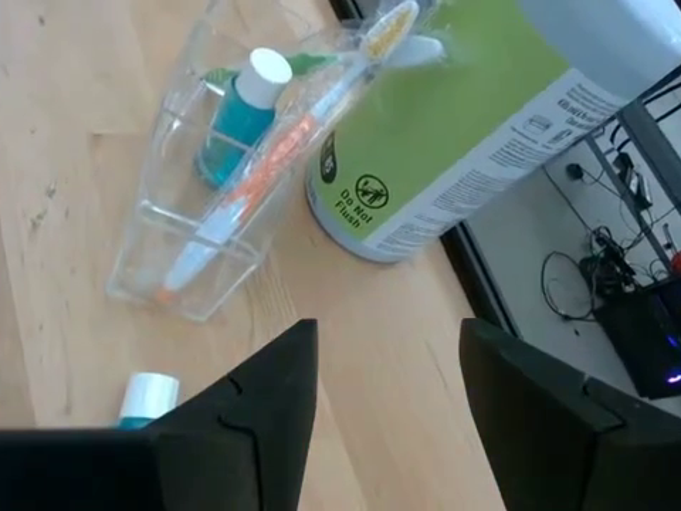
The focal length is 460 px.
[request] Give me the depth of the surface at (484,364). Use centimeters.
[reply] 9 centimetres
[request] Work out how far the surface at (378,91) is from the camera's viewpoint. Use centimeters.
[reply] 26 centimetres
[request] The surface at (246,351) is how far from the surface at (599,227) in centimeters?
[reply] 279 centimetres
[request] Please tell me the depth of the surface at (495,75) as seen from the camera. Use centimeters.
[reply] 21 centimetres
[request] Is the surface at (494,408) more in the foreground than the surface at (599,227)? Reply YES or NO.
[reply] YES
